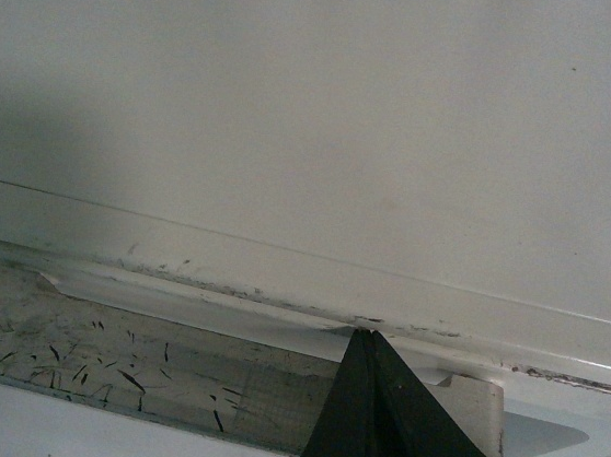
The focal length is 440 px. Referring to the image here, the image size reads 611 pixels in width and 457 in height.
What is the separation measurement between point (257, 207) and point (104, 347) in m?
0.049

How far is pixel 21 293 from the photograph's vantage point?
106mm

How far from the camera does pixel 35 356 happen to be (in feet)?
0.326

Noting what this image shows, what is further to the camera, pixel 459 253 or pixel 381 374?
pixel 459 253

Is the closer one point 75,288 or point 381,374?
point 381,374

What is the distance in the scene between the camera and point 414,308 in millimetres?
95

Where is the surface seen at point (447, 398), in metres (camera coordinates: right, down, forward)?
(0.033, 0.040, 0.099)

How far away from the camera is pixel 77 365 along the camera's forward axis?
9.9 cm

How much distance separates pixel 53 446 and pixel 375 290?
0.248 m

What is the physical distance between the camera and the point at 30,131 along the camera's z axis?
0.116m

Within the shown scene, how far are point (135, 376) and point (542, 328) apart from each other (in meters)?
0.092

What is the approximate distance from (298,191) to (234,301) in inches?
1.25

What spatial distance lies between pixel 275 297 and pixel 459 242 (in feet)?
0.153

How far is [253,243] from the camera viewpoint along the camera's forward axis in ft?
0.332

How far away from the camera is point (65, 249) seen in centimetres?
9.8

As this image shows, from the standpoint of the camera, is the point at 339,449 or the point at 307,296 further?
the point at 307,296

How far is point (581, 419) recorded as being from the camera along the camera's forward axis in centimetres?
11.2

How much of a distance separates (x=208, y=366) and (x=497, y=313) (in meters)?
0.067

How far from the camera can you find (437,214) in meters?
0.109

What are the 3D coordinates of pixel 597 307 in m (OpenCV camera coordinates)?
(0.068, 0.018, 0.098)

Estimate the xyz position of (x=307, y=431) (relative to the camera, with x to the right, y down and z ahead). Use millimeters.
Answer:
(0, 45, 94)
